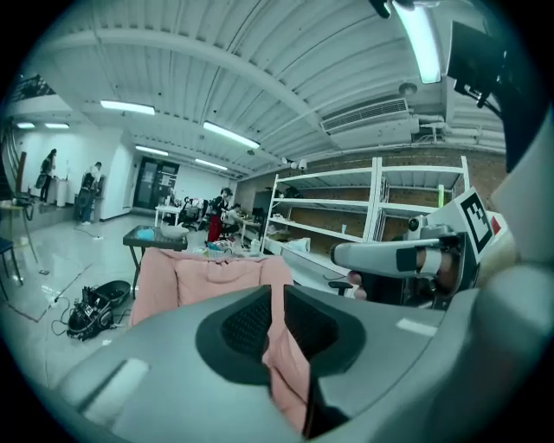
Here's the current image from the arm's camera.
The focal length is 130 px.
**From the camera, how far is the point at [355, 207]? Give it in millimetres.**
1792 millimetres.

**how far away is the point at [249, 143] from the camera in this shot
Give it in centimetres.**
255.3 centimetres.

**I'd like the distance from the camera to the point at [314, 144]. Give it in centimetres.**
279.3 centimetres.

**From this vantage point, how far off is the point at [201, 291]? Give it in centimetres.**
42.6 centimetres.

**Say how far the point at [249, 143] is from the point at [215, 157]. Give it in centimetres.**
276.6 centimetres.

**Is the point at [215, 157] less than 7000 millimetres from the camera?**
Yes.

